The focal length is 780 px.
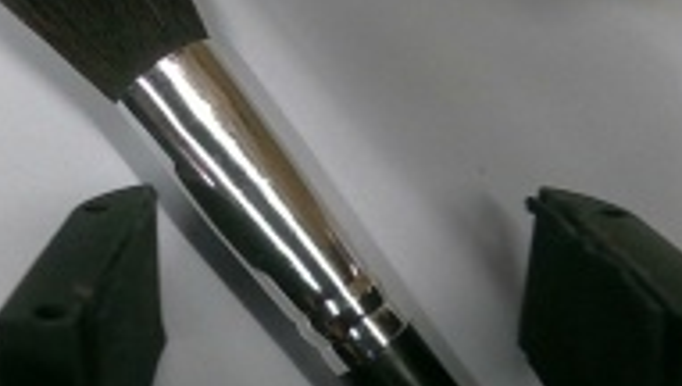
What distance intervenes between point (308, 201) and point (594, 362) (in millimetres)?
39

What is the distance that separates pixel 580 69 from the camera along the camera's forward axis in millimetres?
115

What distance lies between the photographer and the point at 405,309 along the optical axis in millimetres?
108

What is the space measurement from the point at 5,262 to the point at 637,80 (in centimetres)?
9.3

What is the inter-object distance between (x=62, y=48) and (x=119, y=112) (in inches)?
0.55

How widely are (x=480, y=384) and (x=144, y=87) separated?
0.060m

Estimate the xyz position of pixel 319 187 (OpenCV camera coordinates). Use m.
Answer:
(-0.003, -0.001, 0.109)

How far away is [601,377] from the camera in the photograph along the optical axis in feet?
0.263

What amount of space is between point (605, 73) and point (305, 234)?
51mm

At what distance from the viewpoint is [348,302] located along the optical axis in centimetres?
9.7

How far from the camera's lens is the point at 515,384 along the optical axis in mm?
109

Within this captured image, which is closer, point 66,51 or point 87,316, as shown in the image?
point 87,316

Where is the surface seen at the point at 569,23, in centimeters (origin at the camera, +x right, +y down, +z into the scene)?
(3.2, -2.4, 11.5)

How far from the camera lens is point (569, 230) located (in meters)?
0.085

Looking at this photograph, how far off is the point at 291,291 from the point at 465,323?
2.7cm

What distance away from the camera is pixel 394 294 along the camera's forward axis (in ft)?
0.356

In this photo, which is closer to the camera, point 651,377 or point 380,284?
point 651,377

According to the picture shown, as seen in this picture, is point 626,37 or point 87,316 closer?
point 87,316

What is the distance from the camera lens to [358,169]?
0.110 meters

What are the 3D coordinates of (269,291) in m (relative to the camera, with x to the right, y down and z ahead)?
(-0.009, 0.013, 0.100)

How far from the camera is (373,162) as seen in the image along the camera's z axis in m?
0.110
